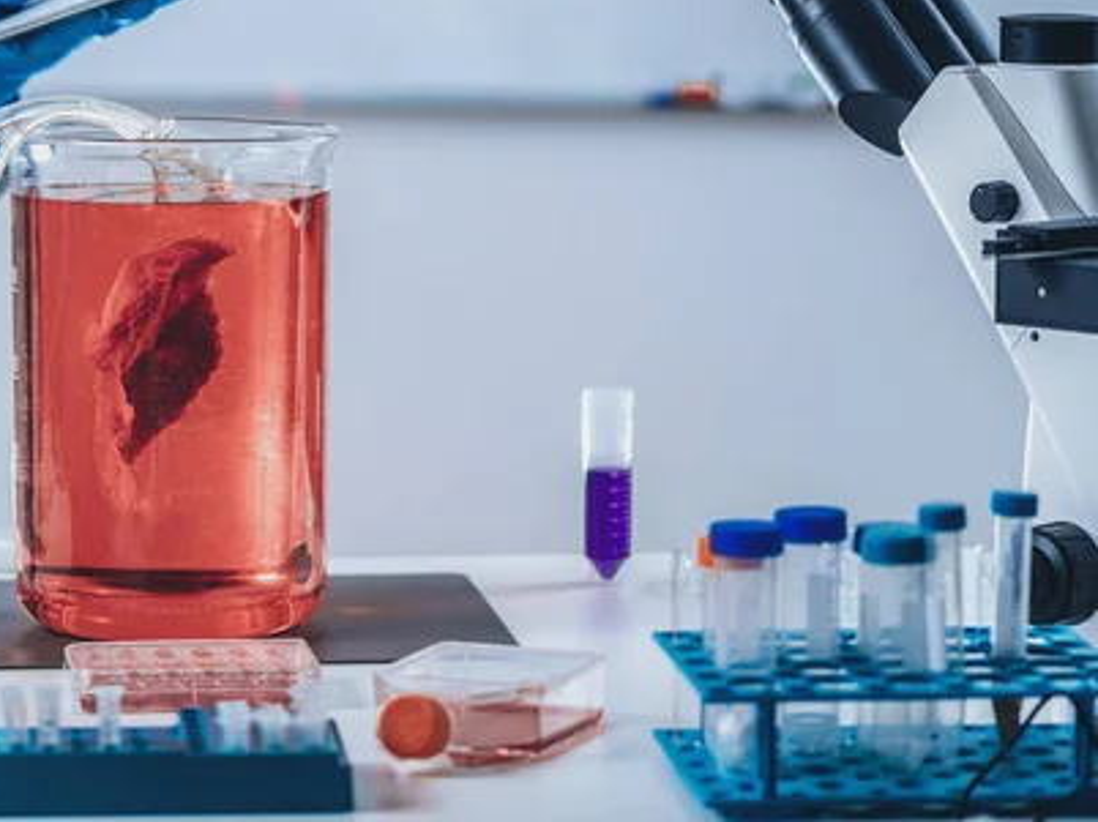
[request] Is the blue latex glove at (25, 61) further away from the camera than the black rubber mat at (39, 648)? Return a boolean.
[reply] True
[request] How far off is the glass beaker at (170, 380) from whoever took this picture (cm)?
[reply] 164 cm.
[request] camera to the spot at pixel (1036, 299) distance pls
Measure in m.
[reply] 1.65 m.
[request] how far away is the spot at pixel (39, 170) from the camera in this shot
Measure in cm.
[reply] 168 cm.
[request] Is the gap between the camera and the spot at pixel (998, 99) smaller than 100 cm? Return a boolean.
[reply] False
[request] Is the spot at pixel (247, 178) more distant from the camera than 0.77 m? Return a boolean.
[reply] True
